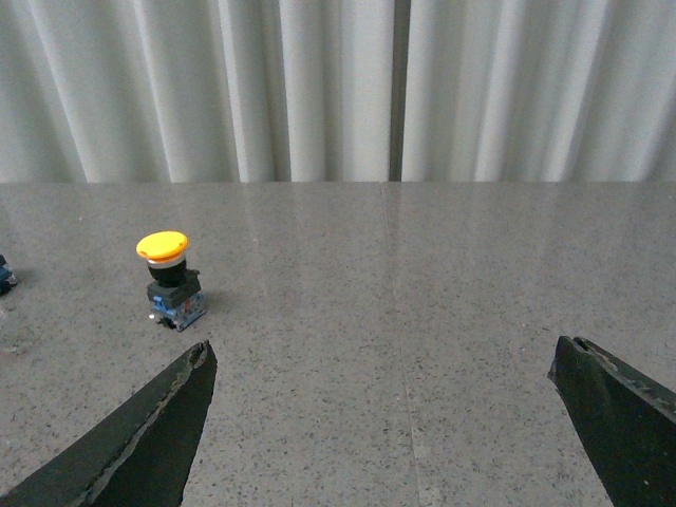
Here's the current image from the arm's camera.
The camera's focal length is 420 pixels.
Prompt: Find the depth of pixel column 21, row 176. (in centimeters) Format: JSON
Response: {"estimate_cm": 68.3}

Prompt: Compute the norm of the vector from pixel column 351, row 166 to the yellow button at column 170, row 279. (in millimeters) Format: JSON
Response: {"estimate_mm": 423}

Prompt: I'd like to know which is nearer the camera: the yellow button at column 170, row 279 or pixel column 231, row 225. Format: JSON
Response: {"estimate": "yellow button at column 170, row 279"}

